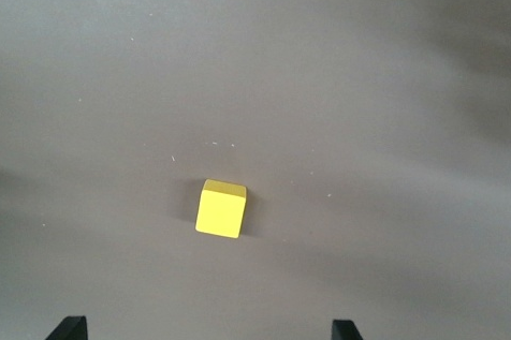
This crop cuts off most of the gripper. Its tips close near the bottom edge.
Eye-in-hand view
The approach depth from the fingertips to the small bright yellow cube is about 302 mm.
